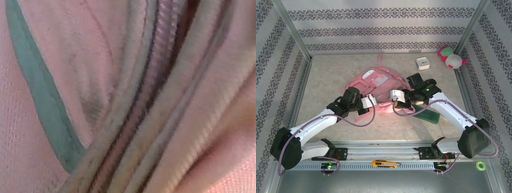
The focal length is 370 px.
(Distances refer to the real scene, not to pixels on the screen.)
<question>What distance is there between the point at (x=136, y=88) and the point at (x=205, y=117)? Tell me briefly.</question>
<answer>Straight line: 1.8 cm.</answer>
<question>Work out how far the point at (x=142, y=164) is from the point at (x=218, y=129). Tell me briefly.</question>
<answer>About 1.7 cm apart.</answer>
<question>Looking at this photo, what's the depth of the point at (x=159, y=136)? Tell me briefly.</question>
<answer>That's 7.5 cm.</answer>
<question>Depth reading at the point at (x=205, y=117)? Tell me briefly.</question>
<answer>About 7.0 cm.</answer>
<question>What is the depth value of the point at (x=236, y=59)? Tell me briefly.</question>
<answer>About 6.8 cm.</answer>
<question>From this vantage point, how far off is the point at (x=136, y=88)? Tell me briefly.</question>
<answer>8.1 cm, roughly.</answer>
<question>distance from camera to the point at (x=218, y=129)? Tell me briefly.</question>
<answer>Maybe 7.4 cm.</answer>
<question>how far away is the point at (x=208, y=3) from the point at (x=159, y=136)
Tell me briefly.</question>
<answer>2.8 cm</answer>
